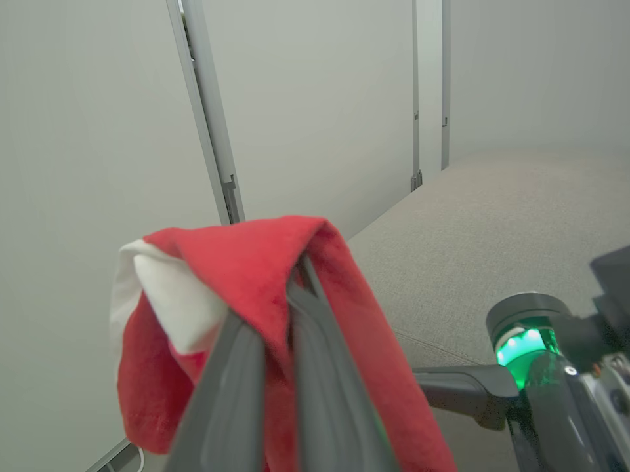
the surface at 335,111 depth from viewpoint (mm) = 1018
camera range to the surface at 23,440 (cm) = 47
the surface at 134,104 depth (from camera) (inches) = 21
